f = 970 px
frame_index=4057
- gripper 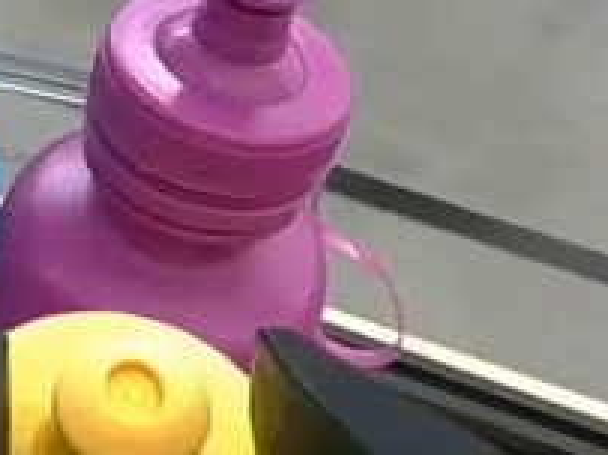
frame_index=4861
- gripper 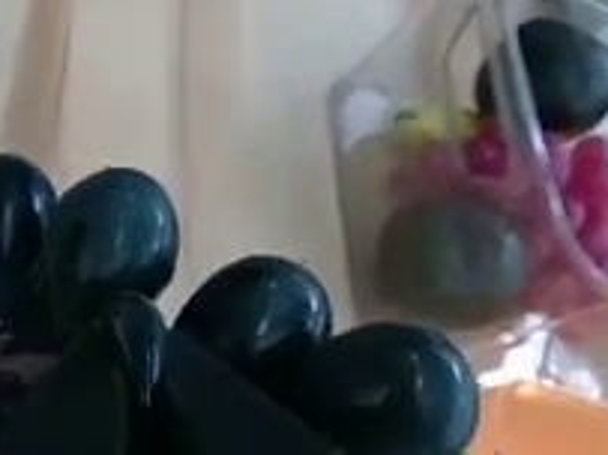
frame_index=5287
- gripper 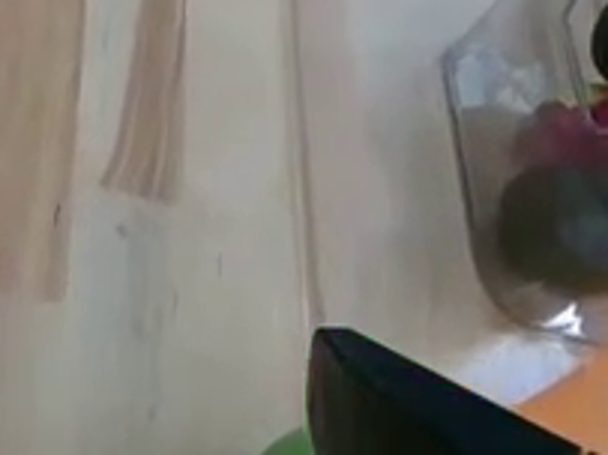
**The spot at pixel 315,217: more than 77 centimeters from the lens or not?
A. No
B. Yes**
A.

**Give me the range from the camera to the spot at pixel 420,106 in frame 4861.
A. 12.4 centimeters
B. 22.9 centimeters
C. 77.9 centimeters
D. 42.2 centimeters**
D.

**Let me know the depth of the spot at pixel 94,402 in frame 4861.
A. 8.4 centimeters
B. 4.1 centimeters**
A.

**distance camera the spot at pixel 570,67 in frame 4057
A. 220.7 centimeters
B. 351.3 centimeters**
A.

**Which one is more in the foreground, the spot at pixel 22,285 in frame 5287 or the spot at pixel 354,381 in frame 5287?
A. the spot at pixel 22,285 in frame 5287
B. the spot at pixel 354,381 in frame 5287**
B.

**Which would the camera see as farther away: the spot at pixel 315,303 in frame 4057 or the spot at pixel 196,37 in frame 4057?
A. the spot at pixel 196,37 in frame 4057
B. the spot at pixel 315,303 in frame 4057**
B.

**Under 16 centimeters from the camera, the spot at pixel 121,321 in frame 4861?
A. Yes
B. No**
A.

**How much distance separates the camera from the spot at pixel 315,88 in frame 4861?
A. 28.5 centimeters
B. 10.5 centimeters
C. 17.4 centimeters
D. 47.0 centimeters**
D.

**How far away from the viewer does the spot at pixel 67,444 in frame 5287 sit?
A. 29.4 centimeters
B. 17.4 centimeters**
A.

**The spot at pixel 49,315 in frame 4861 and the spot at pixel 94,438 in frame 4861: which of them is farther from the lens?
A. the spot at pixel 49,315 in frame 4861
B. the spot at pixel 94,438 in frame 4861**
A.

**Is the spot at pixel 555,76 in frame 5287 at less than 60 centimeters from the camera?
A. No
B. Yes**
B.

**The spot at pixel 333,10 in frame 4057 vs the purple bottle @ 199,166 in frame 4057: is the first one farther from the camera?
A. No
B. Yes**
B.

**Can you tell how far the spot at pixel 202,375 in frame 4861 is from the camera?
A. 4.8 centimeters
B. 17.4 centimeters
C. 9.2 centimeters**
C.

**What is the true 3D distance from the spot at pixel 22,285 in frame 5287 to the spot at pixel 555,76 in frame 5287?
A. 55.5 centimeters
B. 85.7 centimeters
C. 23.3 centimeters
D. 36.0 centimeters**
C.

